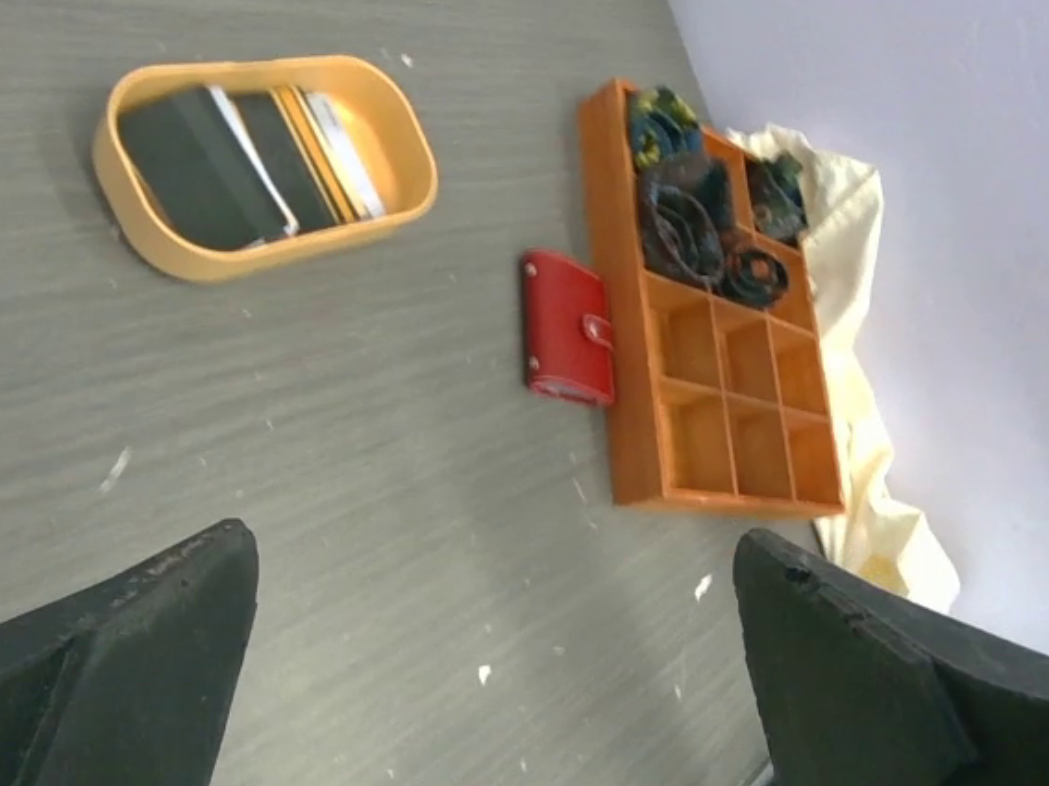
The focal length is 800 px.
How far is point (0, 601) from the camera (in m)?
0.34
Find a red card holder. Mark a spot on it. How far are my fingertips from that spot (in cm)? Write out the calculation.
Where the fingertips would meet: pixel (491, 532), depth ≈ 14.9 cm
Red card holder: pixel (561, 287), depth ≈ 58.5 cm
Forward = object depth − fingertip depth = 58.5 − 14.9 = 43.6 cm
Right of the fingertips ≈ 4.4 cm
Down from the fingertips ≈ -12.6 cm
Distance = √(forward² + right² + down²) = √(43.6² + 4.4² + (-12.6)²) = 45.6 cm
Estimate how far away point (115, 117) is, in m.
0.39
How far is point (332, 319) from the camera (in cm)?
47.4
